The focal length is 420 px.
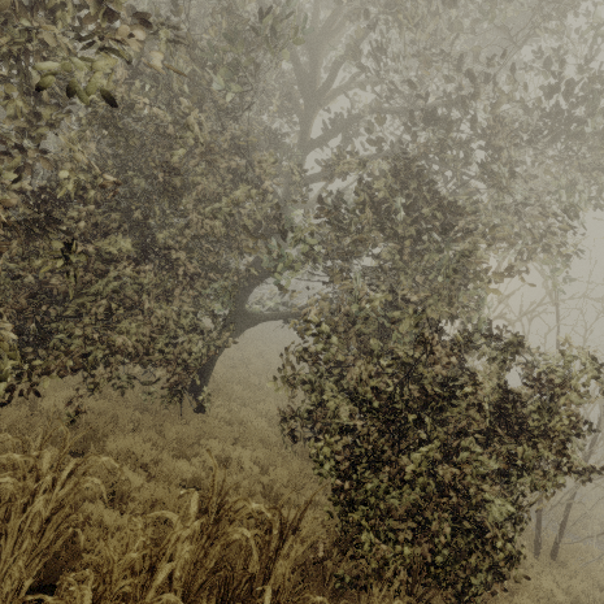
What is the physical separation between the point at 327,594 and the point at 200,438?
4.58 meters

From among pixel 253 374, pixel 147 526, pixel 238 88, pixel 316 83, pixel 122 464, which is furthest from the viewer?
pixel 253 374

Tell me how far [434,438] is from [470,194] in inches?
242

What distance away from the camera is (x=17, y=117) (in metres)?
4.80

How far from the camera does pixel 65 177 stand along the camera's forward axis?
4.34 meters

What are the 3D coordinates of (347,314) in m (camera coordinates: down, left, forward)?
(0.21, -0.77, 6.73)

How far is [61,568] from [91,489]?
1.43m

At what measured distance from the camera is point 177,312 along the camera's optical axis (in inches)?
314

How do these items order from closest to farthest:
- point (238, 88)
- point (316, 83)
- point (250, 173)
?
point (238, 88) → point (250, 173) → point (316, 83)

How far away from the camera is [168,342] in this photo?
8685 mm

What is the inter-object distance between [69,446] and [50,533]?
956mm

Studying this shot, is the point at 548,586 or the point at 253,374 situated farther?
the point at 253,374

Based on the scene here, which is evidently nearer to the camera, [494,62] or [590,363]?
[590,363]

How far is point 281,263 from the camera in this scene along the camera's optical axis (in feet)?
24.7

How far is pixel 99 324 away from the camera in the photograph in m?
6.87

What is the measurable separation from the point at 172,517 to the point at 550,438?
150 inches

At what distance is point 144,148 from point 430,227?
16.0ft

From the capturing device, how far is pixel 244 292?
10537 millimetres

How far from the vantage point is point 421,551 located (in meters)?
4.66

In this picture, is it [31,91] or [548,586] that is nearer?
[31,91]

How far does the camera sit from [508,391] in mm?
4528

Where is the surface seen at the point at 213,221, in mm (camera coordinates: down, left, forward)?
(-1287, 1371, 6783)

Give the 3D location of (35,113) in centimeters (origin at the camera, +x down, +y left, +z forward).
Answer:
(-200, 279, 469)
